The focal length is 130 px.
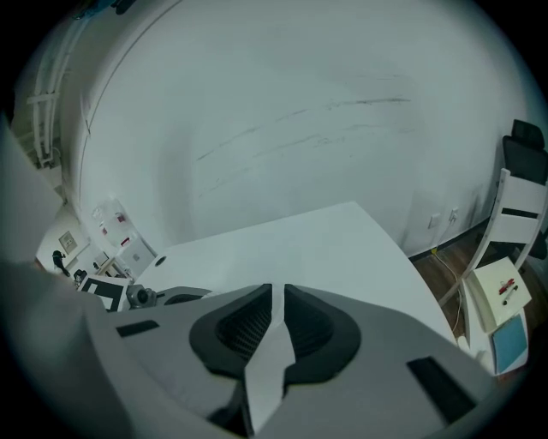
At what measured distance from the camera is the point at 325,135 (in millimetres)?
429

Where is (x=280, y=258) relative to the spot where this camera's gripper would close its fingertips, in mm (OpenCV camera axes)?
(19, 30, 172)

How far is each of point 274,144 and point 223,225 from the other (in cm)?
49.5

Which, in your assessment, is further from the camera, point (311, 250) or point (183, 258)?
point (183, 258)

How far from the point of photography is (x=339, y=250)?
0.234 meters

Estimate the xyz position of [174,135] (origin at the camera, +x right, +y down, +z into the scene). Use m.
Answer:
(-0.491, -0.414, 0.469)

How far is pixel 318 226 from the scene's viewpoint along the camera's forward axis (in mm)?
319

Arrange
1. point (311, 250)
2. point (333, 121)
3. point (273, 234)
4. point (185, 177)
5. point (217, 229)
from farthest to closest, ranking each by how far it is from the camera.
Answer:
point (217, 229) → point (185, 177) → point (333, 121) → point (273, 234) → point (311, 250)

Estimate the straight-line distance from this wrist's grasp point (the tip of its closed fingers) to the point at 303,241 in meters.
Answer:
0.204

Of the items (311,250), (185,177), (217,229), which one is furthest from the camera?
(217,229)

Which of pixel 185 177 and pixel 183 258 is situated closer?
pixel 183 258

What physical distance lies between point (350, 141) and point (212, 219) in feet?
2.516

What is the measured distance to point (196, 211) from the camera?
0.680 m

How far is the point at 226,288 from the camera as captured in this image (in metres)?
0.255

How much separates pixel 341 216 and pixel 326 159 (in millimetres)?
287

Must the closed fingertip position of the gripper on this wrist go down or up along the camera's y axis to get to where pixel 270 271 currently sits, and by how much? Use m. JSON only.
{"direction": "down", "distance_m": 0.052}

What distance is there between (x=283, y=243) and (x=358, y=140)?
0.496 metres

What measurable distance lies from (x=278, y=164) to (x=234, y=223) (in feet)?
1.265

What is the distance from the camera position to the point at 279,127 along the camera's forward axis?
435mm

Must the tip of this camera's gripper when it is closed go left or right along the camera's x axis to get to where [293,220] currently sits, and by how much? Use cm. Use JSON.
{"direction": "right", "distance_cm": 6.1}

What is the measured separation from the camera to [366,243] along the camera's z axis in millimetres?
220

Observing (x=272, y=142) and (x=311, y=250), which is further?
(x=272, y=142)

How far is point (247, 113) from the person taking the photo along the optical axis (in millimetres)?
416

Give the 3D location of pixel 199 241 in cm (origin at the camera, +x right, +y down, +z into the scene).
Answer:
(-30.8, 8.4, 48.7)

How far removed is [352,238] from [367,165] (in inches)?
16.43

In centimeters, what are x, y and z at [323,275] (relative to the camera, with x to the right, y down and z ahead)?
(8.2, 9.3, 20.4)

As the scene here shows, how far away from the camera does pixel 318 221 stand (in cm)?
33.5
